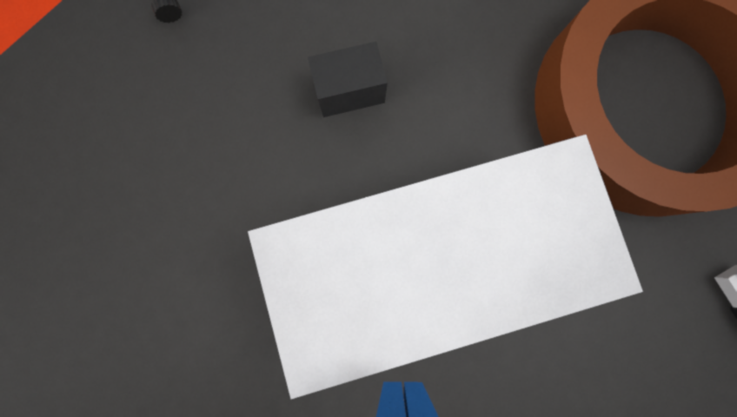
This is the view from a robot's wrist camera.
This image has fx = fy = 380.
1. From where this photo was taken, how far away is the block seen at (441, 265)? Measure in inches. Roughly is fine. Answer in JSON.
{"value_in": 5}
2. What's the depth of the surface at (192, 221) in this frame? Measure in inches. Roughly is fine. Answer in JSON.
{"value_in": 7}
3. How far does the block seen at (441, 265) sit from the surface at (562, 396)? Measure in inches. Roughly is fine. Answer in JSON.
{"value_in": 4}
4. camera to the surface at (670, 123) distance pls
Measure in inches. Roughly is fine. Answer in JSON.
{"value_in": 7}
